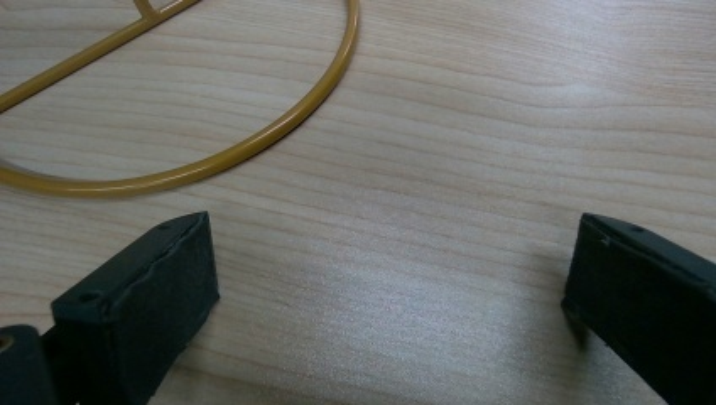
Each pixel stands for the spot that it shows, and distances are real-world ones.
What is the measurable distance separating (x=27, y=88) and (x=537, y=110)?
20.4cm

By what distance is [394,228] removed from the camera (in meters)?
0.122

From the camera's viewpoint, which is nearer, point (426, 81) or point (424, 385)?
point (424, 385)

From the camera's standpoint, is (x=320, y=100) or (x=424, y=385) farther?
(x=320, y=100)

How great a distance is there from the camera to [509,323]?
10.7 centimetres

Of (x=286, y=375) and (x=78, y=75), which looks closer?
(x=286, y=375)

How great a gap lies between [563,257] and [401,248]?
0.170 ft

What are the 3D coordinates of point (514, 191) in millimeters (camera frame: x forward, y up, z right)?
(128, 4, 55)

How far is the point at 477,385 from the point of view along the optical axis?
10.0 cm

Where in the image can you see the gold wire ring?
[255,139]

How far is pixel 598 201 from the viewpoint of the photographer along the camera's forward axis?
0.126 m

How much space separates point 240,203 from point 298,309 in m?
0.042

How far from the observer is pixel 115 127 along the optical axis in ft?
0.463

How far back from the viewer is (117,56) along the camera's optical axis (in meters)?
0.159

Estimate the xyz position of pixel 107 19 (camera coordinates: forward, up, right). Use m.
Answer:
(0.169, 0.085, -0.116)

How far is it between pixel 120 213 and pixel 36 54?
9.4cm

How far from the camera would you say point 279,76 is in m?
0.154

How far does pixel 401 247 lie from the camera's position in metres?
0.119
